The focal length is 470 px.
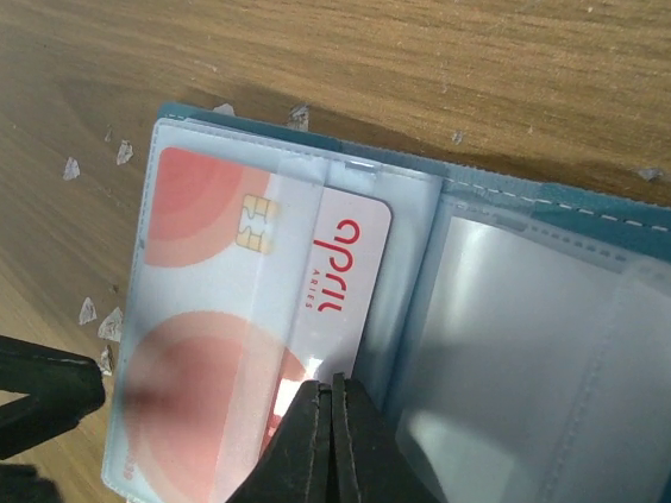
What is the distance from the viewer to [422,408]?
83 mm

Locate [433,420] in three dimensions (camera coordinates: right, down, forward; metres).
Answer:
(0.017, 0.030, 0.082)

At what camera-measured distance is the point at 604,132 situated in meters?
0.074

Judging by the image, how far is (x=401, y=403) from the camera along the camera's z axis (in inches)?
3.38

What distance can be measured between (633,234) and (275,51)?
3.39 inches

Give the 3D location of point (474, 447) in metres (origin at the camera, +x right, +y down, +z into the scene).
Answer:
(0.023, 0.033, 0.078)

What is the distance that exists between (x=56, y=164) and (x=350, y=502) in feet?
0.559

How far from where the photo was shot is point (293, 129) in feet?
0.358

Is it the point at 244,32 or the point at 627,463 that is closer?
the point at 627,463

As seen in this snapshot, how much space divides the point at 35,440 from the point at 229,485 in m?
0.055

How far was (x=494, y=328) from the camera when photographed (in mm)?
75

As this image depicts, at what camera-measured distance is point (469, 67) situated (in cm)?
8.6

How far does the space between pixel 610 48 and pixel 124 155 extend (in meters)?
0.134

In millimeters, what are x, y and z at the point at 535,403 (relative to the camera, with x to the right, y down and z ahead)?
(31, 24, 73)

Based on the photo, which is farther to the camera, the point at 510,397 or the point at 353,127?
the point at 353,127

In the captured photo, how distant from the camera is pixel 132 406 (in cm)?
11.5

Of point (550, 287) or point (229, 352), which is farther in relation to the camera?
point (229, 352)

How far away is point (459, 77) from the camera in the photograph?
8.7 centimetres

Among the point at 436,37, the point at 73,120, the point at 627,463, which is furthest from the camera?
the point at 73,120

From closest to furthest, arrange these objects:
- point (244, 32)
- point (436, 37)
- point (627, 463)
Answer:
point (627, 463), point (436, 37), point (244, 32)

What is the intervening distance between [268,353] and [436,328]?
36 millimetres

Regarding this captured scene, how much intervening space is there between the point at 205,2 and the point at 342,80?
54mm

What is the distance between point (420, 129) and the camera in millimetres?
92
